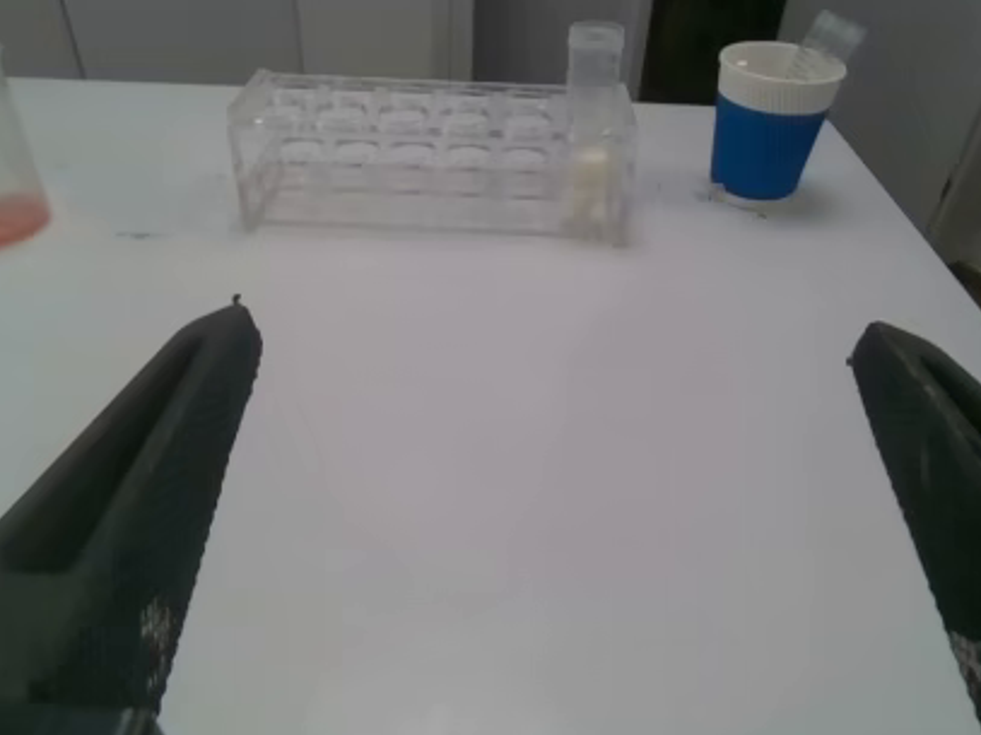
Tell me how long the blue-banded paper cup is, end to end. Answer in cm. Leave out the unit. 10.3
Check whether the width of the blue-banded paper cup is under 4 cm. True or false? False.
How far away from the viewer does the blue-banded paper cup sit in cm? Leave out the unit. 47.4
